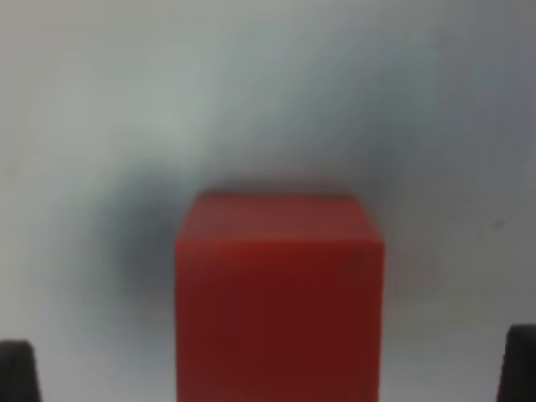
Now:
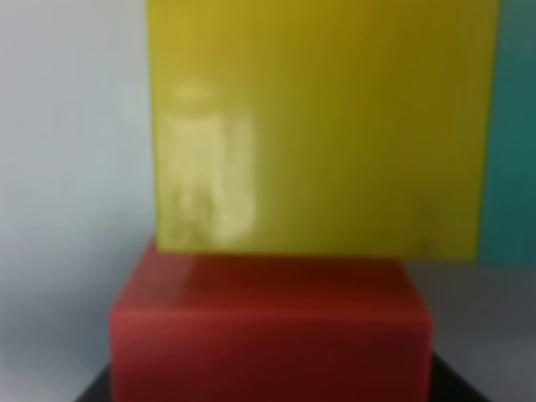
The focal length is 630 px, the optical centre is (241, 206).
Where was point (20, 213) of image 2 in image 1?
out of view
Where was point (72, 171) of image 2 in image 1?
out of view
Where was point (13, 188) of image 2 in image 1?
out of view
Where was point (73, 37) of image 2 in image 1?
out of view
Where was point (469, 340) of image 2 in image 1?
on the gripper
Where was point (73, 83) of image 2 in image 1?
out of view
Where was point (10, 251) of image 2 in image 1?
out of view
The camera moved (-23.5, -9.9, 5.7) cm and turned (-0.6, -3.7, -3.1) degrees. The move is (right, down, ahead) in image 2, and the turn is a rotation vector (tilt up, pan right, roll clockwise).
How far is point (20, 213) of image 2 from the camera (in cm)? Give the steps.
Match in image 1: out of view, so can't triangulate
Estimated depth ~ 12.9 cm
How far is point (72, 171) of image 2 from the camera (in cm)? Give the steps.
Match in image 1: out of view, so can't triangulate
Estimated depth ~ 12.6 cm
